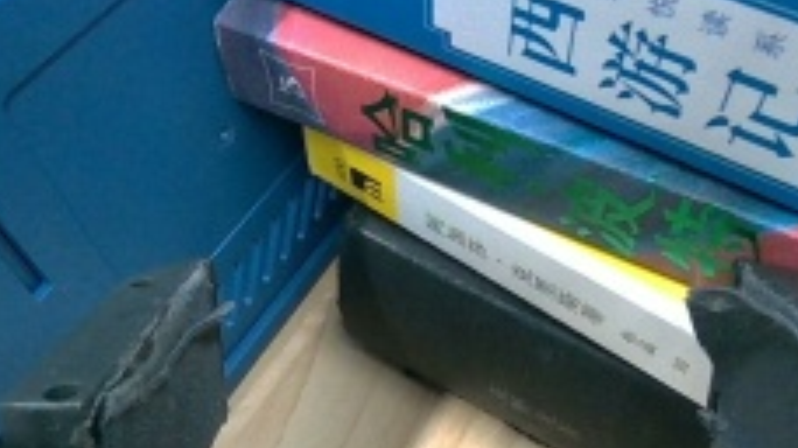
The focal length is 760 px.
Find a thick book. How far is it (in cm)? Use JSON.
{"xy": [334, 78], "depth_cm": 11.1}
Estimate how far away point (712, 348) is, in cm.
9.4
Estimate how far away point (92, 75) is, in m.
0.101
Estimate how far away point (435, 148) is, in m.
0.111
